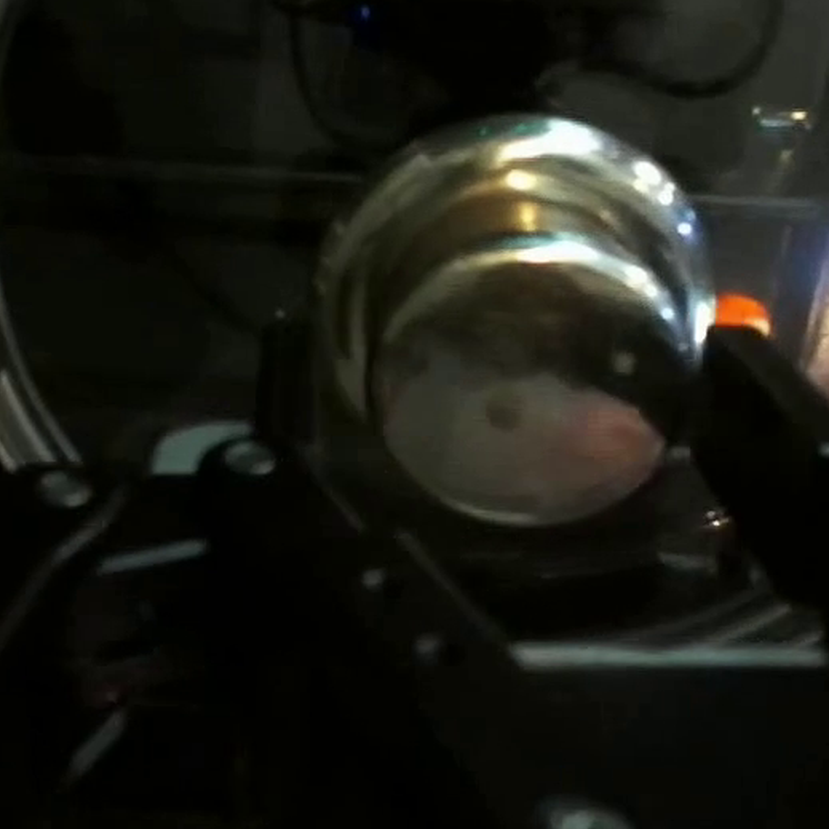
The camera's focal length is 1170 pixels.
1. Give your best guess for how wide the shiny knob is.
It measures about 5.4 cm.
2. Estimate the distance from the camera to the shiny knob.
About 15.0 cm.
